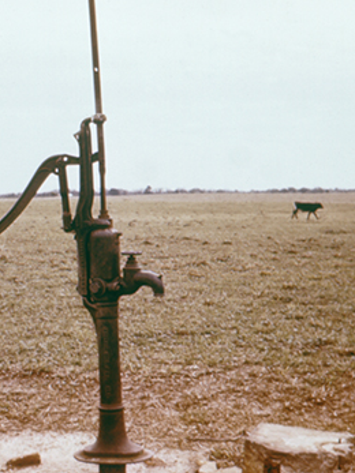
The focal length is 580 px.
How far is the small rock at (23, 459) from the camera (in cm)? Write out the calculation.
Edges: (5, 464), (41, 458)
Physical span ≈ 22.5 cm
Span in the image = √((41 − 5)² + (464 − 458)²) = 36 px
Distance = focal length × physical span / span in the image = 580 × 22.5 / 36 = 362.5 cm
